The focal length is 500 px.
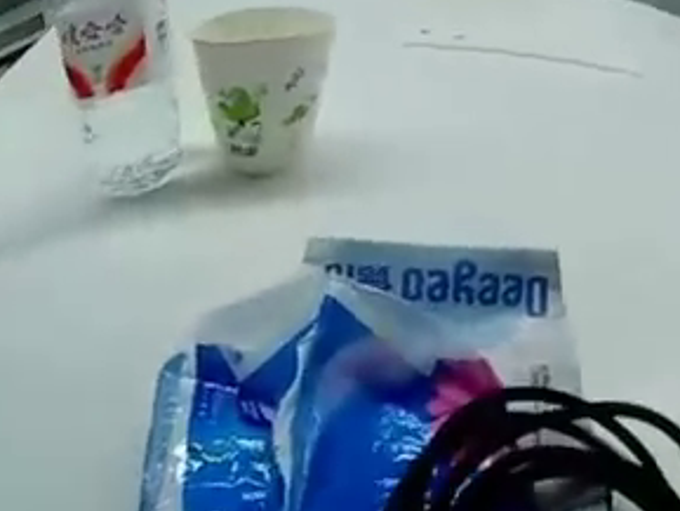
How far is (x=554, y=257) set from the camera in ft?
0.595

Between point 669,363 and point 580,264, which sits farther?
point 580,264

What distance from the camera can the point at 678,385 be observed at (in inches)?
6.99

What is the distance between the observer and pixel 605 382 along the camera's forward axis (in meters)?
0.179

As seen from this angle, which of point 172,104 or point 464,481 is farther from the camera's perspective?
point 172,104

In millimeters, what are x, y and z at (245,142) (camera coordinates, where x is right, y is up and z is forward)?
(-51, 60, 257)

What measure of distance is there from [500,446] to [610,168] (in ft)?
0.808

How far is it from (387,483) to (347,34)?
1.434 feet

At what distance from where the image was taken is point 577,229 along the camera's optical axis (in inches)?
9.85

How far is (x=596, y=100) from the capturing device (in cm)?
39.3

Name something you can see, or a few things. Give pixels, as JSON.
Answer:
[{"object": "blue plastic packet", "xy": [290, 498]}]

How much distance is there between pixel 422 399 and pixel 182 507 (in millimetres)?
81

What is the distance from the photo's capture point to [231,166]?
0.273 m

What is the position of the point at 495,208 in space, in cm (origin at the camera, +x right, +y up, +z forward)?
(8.2, 2.7, 25.9)

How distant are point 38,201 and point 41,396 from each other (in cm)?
14.9

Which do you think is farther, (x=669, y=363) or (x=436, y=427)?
(x=669, y=363)

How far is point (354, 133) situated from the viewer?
311 millimetres

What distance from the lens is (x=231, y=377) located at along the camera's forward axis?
0.148 metres
